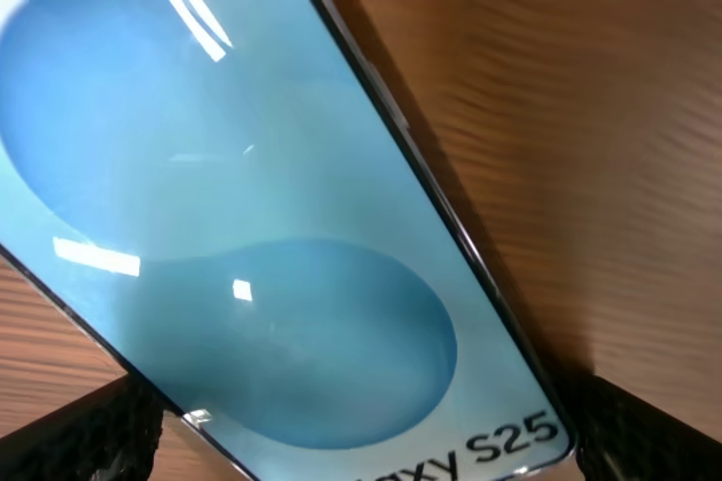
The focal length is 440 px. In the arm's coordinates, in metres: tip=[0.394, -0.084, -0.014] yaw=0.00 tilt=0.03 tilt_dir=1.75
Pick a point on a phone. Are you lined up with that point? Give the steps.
Phone: at (186, 171)
Spot straight below the gripper: (368, 395)
Error right in the picture ≈ -0.031 m
Error up in the picture ≈ 0.050 m
Picture right, in the arm's axes = (cos(yaw), sin(yaw)) = (cos(0.00), sin(0.00)) = (1.000, 0.000)
Picture up, in the arm's axes = (-sin(yaw), cos(yaw)) = (0.000, 1.000)
Move = error right × picture right + error up × picture up = -0.031 × (1.000, 0.000) + 0.050 × (0.000, 1.000) = (-0.031, 0.050) m
Target = tip + move = (0.394, -0.084) + (-0.031, 0.050) = (0.363, -0.034) m
Distance to move = √((-0.031)² + 0.050²) = 0.059 m
Lined up (within 0.02 m)? 0.059 ≥ 0.02, so no
